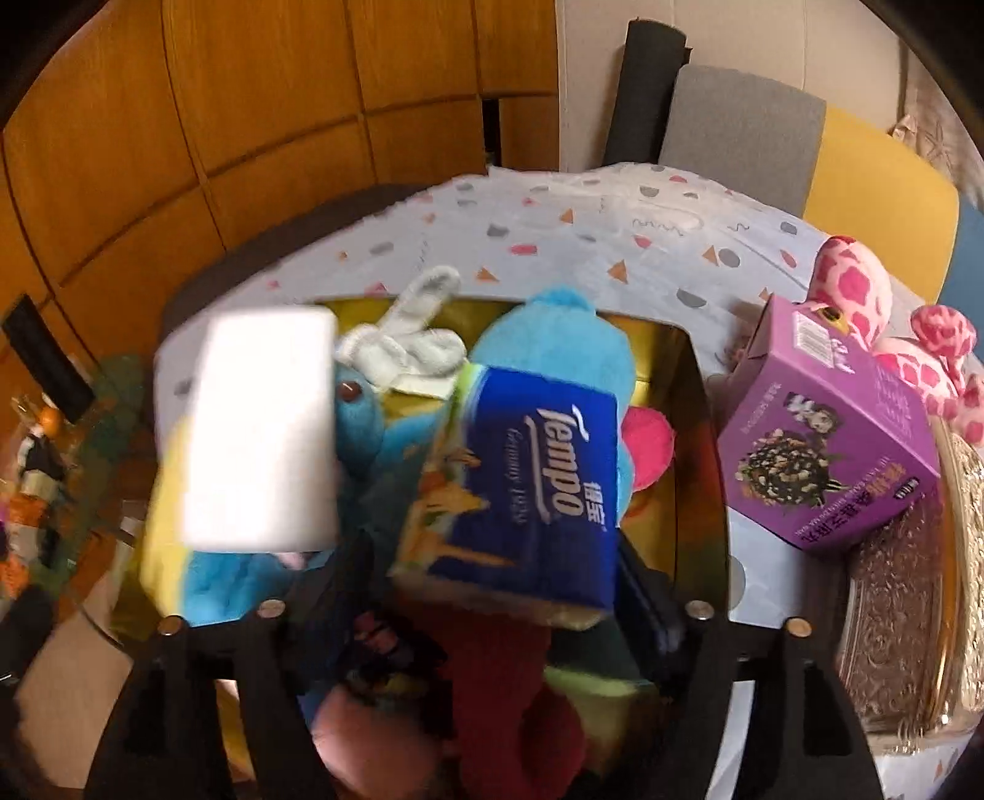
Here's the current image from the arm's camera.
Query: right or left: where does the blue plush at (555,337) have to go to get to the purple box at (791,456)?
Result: right
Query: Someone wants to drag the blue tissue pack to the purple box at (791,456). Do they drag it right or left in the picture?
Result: right
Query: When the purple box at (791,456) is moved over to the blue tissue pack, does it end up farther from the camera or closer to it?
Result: closer
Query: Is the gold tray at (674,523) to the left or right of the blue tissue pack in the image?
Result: right
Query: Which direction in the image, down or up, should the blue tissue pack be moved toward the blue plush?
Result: up
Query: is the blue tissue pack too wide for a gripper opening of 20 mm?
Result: yes
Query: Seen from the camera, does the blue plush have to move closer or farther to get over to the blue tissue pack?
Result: closer
